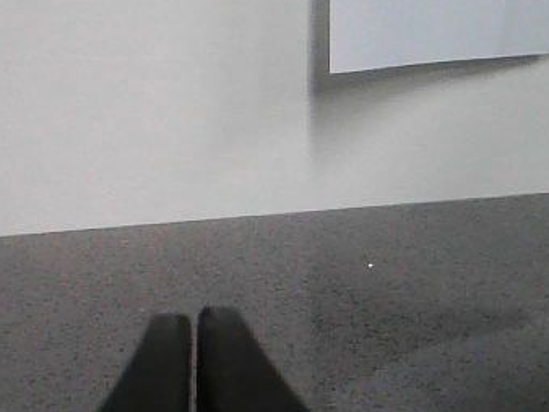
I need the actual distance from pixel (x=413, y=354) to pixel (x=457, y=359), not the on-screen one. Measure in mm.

21

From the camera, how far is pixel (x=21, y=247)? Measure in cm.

57.1

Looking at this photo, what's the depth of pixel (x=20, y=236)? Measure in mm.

595

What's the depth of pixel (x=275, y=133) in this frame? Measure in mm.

619

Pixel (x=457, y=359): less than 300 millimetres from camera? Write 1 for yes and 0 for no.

0

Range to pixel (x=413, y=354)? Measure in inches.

16.7

